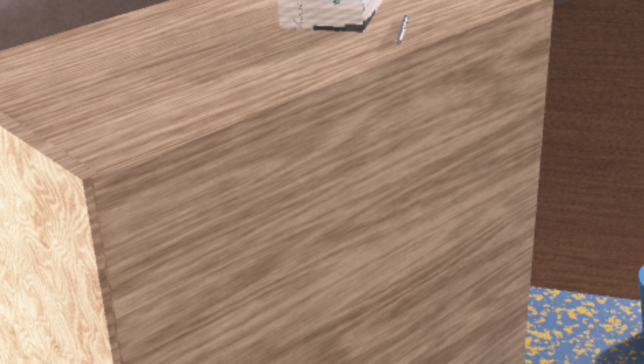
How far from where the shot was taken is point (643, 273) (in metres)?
1.169

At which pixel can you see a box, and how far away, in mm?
(332, 0), 793 mm

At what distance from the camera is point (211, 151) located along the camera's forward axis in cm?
64.6

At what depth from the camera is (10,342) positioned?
2.714 ft

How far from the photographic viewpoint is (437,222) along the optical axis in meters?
0.860

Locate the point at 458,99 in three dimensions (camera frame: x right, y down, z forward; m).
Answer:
(0.115, -0.071, 0.819)

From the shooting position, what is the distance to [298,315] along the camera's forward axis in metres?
0.769

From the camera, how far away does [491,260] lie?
94.5 centimetres

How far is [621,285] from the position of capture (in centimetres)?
278.8

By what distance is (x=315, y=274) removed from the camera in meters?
0.767
